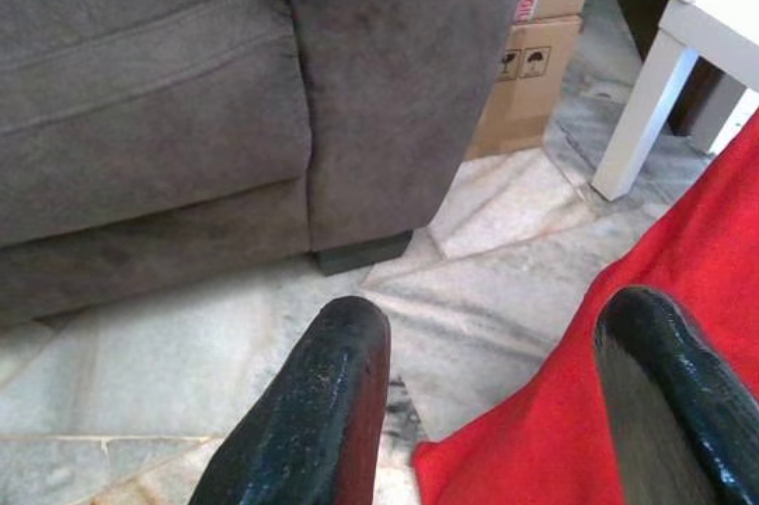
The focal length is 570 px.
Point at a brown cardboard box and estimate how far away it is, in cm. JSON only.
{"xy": [515, 117], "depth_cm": 96.5}
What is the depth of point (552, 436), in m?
0.480
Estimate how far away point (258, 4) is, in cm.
45.4
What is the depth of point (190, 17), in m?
0.433
